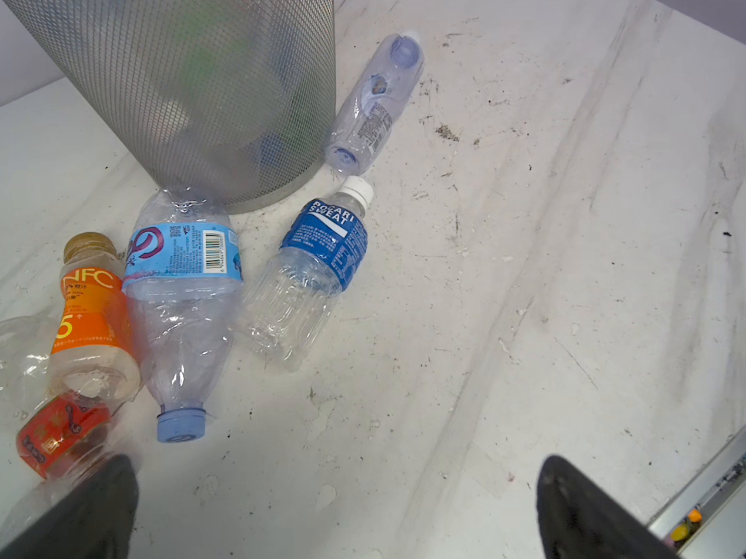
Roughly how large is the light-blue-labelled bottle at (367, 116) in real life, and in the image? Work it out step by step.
Physical size ≈ 17.1 cm
Opposite edges: (338, 171), (413, 32)
Size in the image = √((413 − 338)² + (171 − 32)²) = 158 px
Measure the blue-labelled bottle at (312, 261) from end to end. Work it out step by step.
Physical size ≈ 16.2 cm
Opposite edges: (259, 350), (363, 179)
Size in the image = √((363 − 259)² + (350 − 179)²) = 200 px
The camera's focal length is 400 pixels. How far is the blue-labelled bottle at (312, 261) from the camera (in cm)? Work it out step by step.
Distance = focal length × physical size / size in the image = 400 × 16.2 / 200 = 32.4 cm
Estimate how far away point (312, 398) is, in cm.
30.8
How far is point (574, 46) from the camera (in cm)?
47.3
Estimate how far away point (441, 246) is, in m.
0.36
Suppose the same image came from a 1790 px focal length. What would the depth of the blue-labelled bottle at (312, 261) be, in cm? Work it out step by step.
Distance = focal length × physical size / size in the image = 1790 × 16.2 / 200 = 145.0 cm
